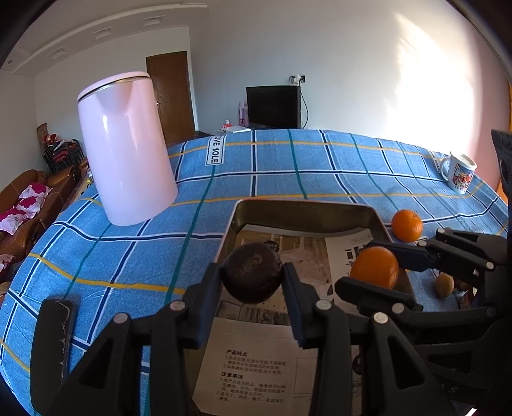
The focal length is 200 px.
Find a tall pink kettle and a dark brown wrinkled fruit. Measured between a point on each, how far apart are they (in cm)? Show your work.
Tall pink kettle: pixel (125, 150), depth ≈ 20.6 cm
Dark brown wrinkled fruit: pixel (251, 272), depth ≈ 10.9 cm
Offset in the image plane ≈ 20.3 cm
Depth offset = 20.6 - 10.9 = 9.7 cm
Distance = √(offset in the image plane² + depth offset²) = √(20.3² + 9.7²) = 22.5 cm
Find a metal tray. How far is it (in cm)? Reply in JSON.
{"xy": [304, 205], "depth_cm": 19.6}
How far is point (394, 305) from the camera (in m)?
0.07
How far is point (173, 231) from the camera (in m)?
0.24
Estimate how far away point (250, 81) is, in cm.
193.0
